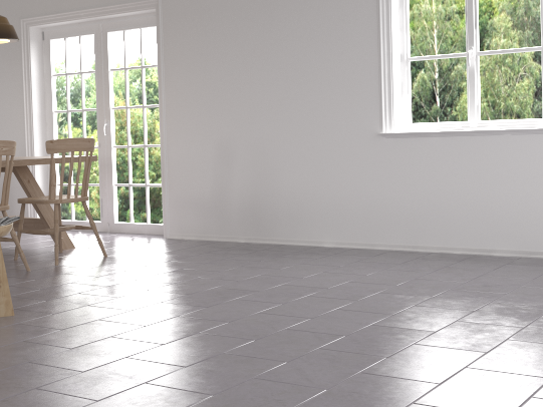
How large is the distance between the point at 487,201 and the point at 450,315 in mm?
2098

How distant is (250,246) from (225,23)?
1.83 m

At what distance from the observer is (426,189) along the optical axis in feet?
21.2

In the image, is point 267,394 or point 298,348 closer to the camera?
point 267,394

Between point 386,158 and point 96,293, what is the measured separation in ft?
8.33

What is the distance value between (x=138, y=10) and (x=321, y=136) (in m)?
2.14

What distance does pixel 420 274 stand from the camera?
5541 mm

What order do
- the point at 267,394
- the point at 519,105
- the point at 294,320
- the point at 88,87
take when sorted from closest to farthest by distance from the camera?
1. the point at 267,394
2. the point at 294,320
3. the point at 519,105
4. the point at 88,87

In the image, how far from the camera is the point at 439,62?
6.56 metres

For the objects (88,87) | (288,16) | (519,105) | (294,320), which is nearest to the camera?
(294,320)

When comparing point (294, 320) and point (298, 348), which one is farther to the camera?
point (294, 320)

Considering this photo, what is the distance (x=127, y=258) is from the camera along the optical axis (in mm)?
6519

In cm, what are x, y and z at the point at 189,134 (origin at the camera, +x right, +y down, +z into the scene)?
(-70, -58, 751)

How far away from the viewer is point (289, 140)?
7.01 metres

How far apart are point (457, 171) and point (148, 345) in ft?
10.6

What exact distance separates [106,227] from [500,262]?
3.84 metres

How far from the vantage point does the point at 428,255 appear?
6.35m

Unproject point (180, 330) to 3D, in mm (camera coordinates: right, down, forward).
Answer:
(-420, 582, 4085)

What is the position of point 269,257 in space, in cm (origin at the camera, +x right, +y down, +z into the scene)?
(-2, 38, 641)

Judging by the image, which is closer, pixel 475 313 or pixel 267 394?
pixel 267 394

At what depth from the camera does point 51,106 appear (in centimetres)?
857

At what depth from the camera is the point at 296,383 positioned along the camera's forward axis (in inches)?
126

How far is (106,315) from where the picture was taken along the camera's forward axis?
4.45 metres
